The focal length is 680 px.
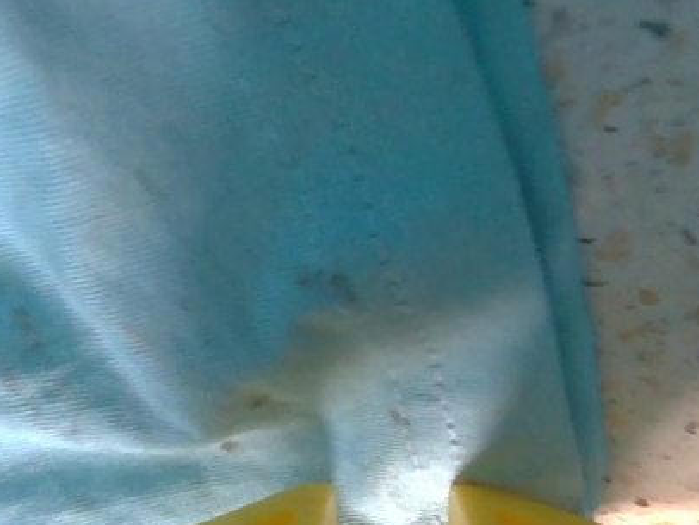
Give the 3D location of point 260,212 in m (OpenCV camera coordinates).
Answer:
(-0.009, -0.005, 0.072)

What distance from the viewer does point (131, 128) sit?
0.229 feet

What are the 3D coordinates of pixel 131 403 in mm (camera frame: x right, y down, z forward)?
(-30, 20, 95)

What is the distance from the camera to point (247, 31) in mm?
61

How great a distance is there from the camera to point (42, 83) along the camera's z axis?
70mm

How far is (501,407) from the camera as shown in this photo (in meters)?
0.078

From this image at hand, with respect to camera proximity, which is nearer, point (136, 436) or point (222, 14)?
point (222, 14)

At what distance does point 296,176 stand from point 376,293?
0.59 inches

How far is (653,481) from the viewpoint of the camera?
82 millimetres

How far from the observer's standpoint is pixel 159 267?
7.8 centimetres

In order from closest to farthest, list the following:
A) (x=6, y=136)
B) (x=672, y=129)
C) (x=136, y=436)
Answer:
1. (x=672, y=129)
2. (x=6, y=136)
3. (x=136, y=436)

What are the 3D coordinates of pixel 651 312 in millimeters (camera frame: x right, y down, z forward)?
(31, 5, 67)

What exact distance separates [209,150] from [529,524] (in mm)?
54

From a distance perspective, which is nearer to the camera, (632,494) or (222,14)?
(222,14)

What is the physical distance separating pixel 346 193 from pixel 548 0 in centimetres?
2.6

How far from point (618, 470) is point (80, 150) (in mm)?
74

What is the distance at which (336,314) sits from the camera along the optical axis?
7.5 cm

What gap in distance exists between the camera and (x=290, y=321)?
7.7 cm

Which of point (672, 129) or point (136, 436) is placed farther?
point (136, 436)

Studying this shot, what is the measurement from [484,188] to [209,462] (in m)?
0.062

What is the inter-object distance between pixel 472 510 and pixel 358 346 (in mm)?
25

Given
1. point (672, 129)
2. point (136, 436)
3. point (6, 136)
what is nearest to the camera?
point (672, 129)

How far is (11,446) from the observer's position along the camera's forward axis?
11.0 cm
